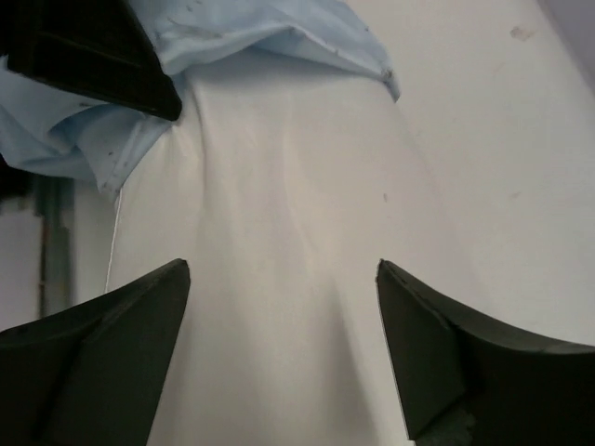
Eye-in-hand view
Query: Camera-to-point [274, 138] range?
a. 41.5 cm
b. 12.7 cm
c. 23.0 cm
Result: c. 23.0 cm
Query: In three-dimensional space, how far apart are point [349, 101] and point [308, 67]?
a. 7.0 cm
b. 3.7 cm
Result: b. 3.7 cm
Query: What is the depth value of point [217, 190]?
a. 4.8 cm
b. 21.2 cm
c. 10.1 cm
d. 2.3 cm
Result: b. 21.2 cm
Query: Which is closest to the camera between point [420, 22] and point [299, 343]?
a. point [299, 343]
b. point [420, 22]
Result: a. point [299, 343]
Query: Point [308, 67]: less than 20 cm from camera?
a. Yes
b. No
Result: b. No
